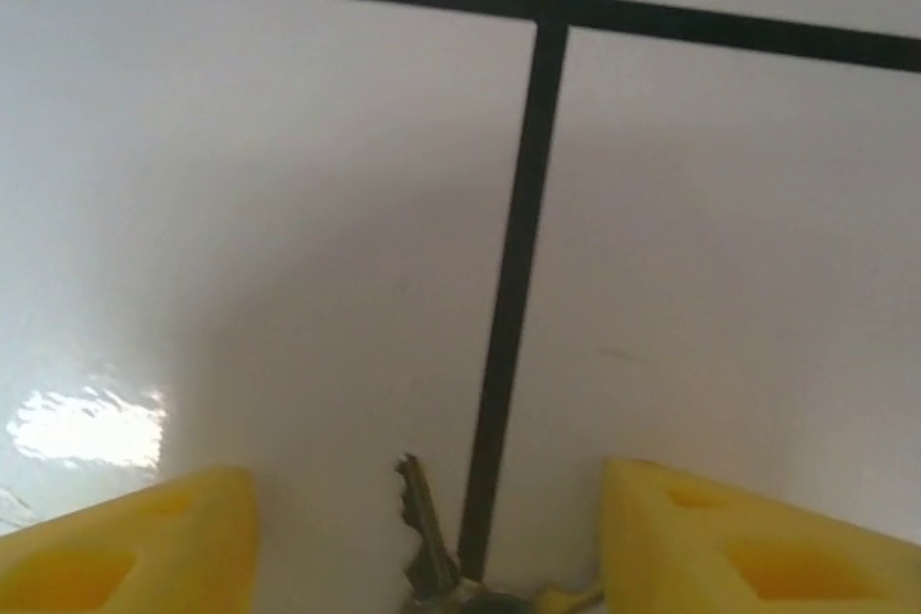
[INFO] left-right and up-down from the tool axis to the key at (441, 588): 0.002m right and 0.013m down
